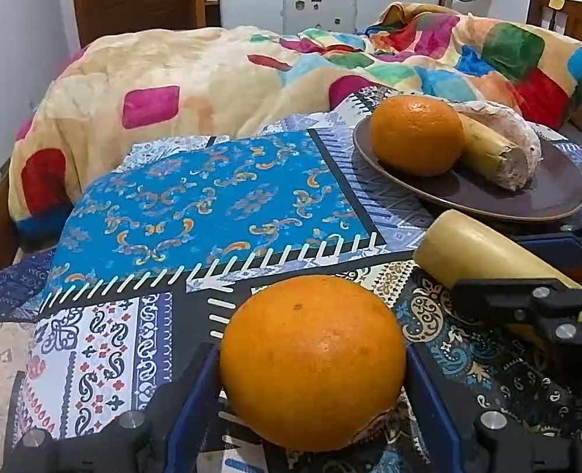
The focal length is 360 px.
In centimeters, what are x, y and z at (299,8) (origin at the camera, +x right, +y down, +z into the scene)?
(2.3, -110.4, 148.2)

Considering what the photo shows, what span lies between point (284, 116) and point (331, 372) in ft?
1.399

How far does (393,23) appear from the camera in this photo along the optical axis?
1024 millimetres

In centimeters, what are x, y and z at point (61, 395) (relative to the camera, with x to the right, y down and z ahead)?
(-10.7, 7.1, 12.8)

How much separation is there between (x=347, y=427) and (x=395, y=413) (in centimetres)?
4.1

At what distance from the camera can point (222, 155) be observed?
0.283m

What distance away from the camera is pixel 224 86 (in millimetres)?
511

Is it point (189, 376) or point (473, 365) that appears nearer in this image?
point (189, 376)

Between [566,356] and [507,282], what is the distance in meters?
0.052

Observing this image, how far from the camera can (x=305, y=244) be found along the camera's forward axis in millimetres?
201

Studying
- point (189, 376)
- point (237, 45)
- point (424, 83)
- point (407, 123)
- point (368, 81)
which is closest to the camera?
point (189, 376)

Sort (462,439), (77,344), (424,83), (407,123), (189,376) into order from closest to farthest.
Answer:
(462,439)
(189,376)
(77,344)
(407,123)
(424,83)

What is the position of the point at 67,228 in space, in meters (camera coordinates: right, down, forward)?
(-0.174, -0.009, 0.240)

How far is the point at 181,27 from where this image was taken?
2.144 metres

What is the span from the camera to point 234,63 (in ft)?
1.831

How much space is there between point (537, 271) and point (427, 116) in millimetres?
123

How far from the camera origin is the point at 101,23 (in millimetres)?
1975

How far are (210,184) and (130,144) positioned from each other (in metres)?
0.291

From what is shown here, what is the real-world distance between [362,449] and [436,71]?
70.5 centimetres

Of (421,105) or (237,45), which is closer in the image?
(421,105)

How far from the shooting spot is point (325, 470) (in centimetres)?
10.5

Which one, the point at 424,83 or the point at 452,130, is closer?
the point at 452,130

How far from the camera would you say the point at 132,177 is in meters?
0.273
